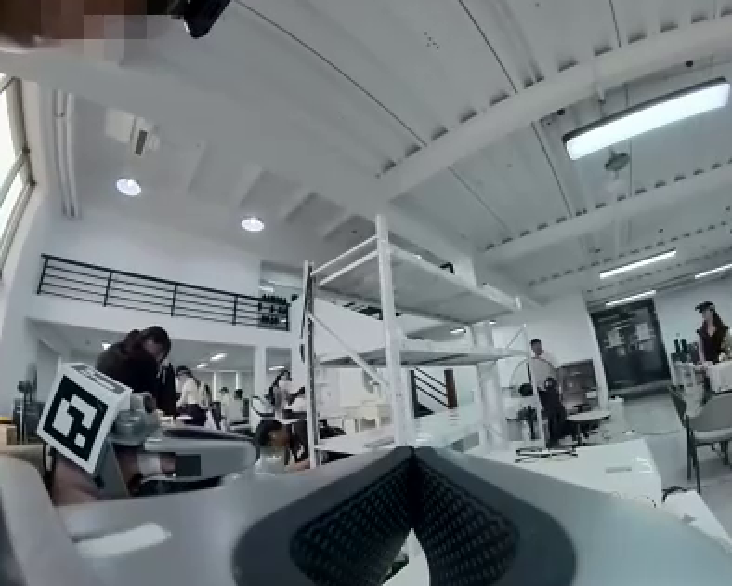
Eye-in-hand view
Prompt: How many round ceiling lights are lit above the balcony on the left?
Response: There are two round lights lit there.

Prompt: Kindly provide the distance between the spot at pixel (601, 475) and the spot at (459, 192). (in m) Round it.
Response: Around 2.5 meters.

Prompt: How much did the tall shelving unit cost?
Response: Can't tell from the photo.

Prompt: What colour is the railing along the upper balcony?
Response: The balcony railing is black.

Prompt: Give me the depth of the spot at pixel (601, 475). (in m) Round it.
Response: Around 0.3 meters.

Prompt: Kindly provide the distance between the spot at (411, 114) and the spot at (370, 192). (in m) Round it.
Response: Around 0.7 meters.

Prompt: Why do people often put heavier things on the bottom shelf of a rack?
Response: It keeps the rack steadier and less likely to tip over.

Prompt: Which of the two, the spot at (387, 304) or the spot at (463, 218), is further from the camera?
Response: The spot at (463, 218).

